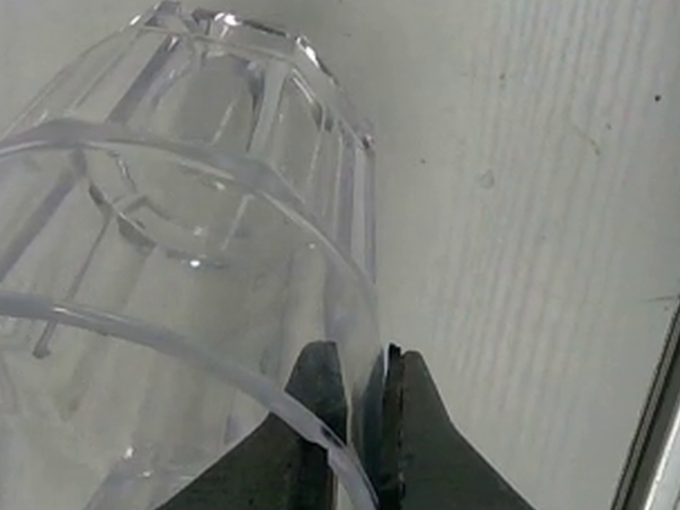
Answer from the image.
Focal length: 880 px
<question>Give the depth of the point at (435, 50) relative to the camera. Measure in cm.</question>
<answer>22.0</answer>
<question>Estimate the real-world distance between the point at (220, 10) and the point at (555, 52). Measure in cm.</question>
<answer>8.5</answer>
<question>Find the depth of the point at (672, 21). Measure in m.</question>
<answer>0.211</answer>
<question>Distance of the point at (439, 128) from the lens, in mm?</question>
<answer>227</answer>
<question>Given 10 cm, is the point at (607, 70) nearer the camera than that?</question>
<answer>no</answer>
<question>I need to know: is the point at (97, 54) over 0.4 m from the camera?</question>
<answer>no</answer>
